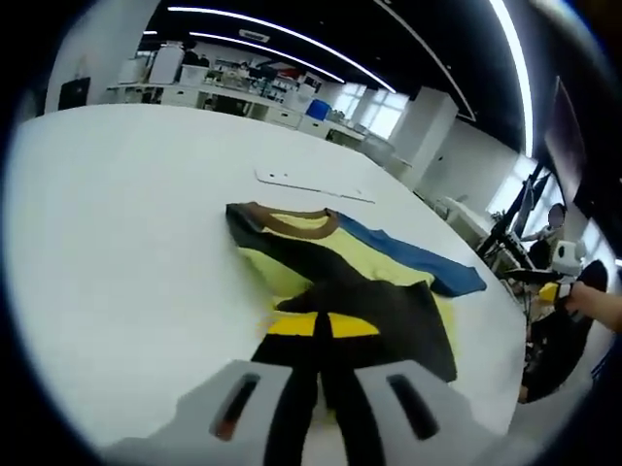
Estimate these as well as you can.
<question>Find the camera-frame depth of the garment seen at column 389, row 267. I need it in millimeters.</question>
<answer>~277mm</answer>
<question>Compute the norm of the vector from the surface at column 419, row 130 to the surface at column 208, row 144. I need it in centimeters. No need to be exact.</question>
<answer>~458cm</answer>
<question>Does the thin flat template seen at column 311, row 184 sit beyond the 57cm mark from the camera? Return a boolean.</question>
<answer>false</answer>
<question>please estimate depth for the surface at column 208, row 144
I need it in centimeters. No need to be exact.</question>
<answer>~38cm</answer>
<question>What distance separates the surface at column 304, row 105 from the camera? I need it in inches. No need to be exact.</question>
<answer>~84in</answer>
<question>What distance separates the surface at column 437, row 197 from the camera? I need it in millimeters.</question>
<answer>~4536mm</answer>
